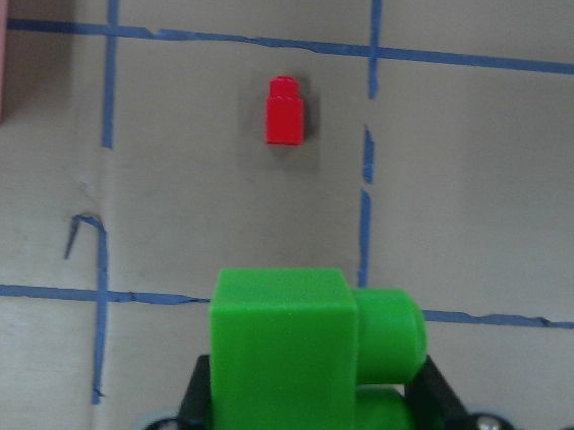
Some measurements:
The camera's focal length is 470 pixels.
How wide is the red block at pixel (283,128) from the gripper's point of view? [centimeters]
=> About 3.0 centimeters, judging by the image.
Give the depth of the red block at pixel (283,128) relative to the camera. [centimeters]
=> 40.0 centimeters or so.
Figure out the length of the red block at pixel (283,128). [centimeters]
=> Probably 6.0 centimeters.
